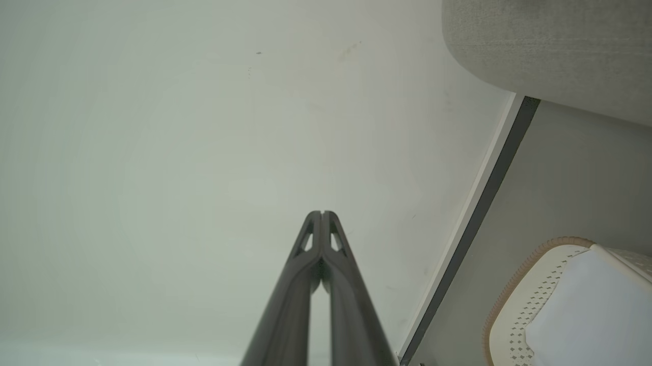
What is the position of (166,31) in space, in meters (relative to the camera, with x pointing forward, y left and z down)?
(0.436, 0.284, -0.313)

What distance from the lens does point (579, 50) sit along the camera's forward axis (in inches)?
6.37

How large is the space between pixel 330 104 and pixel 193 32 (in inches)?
11.06

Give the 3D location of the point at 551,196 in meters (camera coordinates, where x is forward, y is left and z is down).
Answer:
(0.491, -0.471, -0.013)

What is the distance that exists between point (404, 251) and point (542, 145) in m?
0.408

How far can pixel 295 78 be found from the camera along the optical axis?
0.483 meters

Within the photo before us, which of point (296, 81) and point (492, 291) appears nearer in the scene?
point (296, 81)

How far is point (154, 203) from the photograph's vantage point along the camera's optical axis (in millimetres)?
606

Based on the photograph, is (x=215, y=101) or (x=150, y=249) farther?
(x=150, y=249)

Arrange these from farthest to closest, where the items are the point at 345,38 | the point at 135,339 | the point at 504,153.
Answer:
the point at 135,339 → the point at 504,153 → the point at 345,38

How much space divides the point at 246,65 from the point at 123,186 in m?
0.414

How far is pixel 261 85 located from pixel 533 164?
61.4 cm

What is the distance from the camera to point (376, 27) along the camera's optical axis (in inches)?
17.53

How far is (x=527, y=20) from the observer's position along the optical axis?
0.629ft

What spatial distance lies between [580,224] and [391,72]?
0.455m

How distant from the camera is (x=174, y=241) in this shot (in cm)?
66.5

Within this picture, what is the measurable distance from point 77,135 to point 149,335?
709mm

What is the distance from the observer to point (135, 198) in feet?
1.956

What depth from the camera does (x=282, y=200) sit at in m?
0.612

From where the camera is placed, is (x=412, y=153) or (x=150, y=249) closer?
(x=412, y=153)

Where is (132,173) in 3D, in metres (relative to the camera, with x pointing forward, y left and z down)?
(0.565, 0.443, -0.069)

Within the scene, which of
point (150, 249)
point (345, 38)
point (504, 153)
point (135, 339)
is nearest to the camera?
point (345, 38)

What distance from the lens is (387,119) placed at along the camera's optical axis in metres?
0.526
